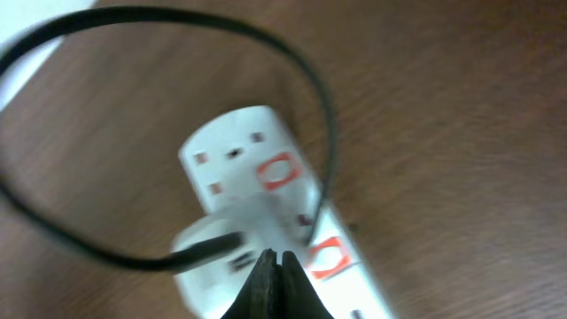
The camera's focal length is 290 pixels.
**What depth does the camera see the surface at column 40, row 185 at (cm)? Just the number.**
29

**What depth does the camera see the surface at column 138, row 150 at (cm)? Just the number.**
24

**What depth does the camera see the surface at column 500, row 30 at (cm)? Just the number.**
15

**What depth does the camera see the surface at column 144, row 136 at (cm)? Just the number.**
24

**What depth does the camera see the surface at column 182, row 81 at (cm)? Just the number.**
23

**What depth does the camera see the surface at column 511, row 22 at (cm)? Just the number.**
15

